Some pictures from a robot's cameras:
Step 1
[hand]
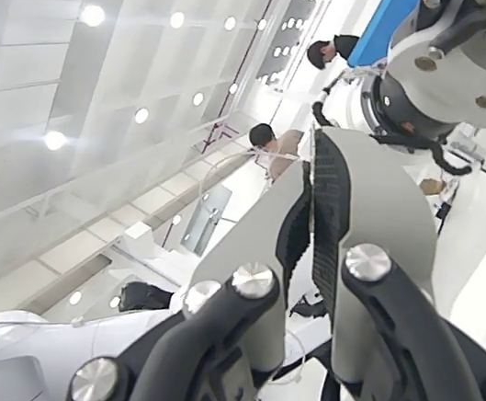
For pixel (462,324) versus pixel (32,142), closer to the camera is pixel (462,324).
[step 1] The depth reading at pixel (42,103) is 3.7 metres.
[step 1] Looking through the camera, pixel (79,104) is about 4.2 metres away.
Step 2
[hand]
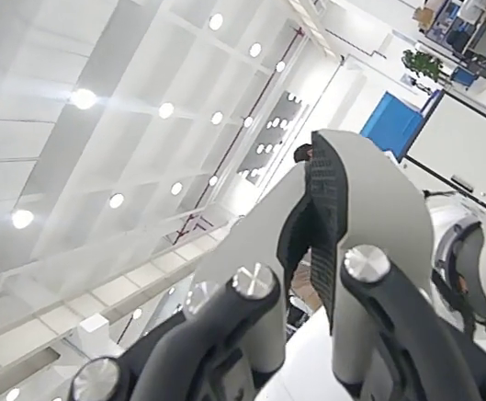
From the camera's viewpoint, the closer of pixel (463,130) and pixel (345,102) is pixel (463,130).
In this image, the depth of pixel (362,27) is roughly 5.8 metres.
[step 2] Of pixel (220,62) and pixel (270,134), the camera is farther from pixel (270,134).
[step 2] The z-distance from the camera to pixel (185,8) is 4.2 metres.
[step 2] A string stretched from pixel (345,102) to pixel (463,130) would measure 4.3 metres.
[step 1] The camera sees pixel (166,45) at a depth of 4.7 metres.
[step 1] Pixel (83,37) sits 3.8 metres from the camera.
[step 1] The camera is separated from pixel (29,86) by 3.5 metres.
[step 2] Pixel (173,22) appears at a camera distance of 4.1 metres.
